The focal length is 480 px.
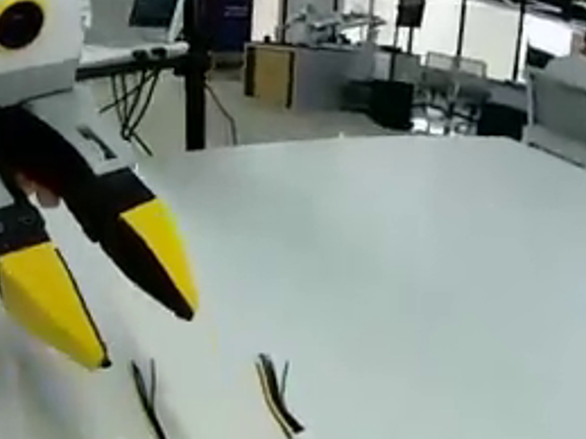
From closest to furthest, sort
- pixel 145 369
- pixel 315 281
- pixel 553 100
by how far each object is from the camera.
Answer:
1. pixel 145 369
2. pixel 315 281
3. pixel 553 100

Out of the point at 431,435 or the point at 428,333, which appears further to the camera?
the point at 428,333

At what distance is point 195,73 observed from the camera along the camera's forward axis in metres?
0.77

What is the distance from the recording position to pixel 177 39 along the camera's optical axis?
60.1cm

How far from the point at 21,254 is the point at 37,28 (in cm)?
10.0

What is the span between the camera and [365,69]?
5.38m

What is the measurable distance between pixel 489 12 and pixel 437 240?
19.912 feet

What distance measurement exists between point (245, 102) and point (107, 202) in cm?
542.3

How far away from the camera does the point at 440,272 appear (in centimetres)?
39.8

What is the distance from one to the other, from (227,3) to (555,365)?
20.652ft

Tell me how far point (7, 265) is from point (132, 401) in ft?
0.39

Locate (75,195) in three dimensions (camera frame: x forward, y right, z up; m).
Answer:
(0.191, -0.092, 0.012)

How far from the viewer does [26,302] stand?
14.0cm

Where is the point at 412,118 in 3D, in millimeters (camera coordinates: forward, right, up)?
(5027, 1309, 1110)

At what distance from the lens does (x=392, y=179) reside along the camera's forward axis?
631mm

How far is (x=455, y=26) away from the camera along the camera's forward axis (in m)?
5.62

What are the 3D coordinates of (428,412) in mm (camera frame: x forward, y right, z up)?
(241, 78, -103)

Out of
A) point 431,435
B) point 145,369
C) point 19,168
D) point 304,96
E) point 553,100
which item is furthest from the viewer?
point 304,96

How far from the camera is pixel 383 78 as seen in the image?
18.004 feet

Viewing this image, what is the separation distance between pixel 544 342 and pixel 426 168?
431mm

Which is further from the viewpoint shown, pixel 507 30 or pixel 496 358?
pixel 507 30

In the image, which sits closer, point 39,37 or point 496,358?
point 39,37

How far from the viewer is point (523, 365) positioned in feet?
0.94
